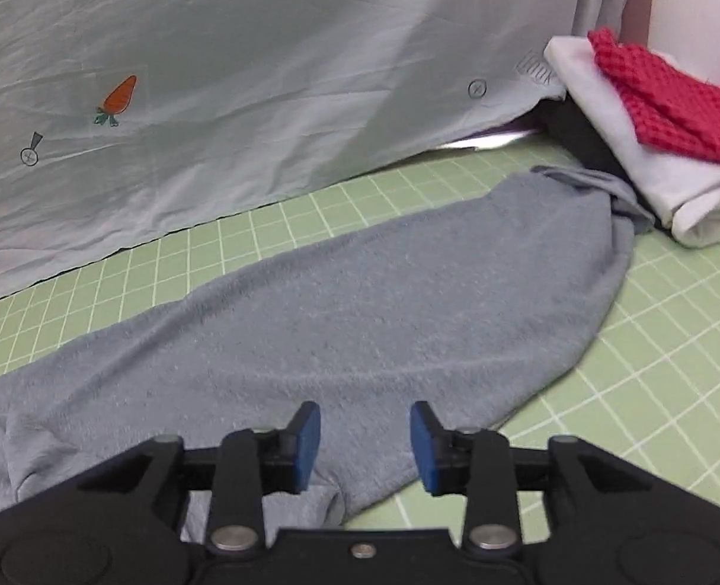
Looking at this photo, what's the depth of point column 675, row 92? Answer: 15.5 inches
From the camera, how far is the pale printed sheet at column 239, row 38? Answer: 17.0 inches
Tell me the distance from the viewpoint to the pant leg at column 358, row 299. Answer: 14.7 inches
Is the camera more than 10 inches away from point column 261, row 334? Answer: yes
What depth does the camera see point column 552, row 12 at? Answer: 18.6 inches
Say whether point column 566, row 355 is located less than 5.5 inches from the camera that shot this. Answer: no
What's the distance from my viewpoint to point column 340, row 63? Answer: 18.8 inches
